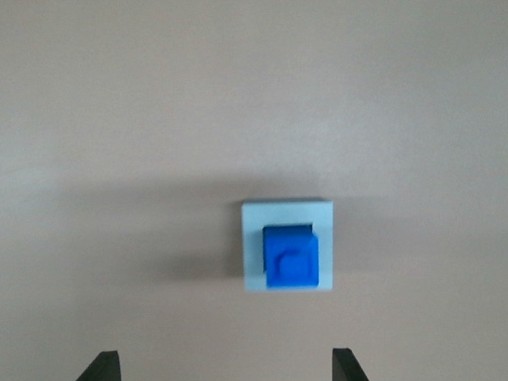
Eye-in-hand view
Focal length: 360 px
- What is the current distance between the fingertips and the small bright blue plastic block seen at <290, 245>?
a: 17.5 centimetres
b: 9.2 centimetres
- a
